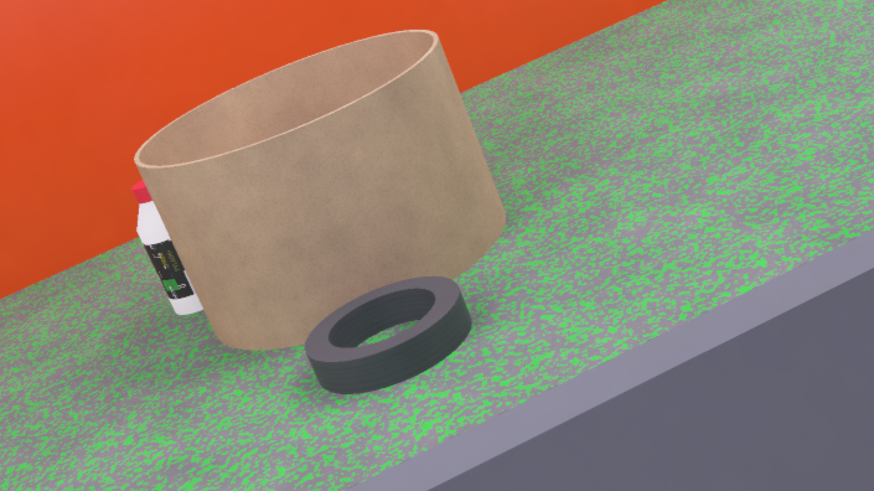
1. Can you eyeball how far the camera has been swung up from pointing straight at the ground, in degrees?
71 degrees.
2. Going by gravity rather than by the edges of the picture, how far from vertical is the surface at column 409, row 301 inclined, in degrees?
0 degrees.
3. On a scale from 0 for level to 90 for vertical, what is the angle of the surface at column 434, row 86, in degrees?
90 degrees.
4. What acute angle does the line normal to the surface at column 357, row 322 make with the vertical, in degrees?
90 degrees.
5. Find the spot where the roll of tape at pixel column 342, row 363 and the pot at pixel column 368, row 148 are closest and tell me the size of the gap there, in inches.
0.2 inches.
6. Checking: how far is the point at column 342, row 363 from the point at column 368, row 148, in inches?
6.3 inches.
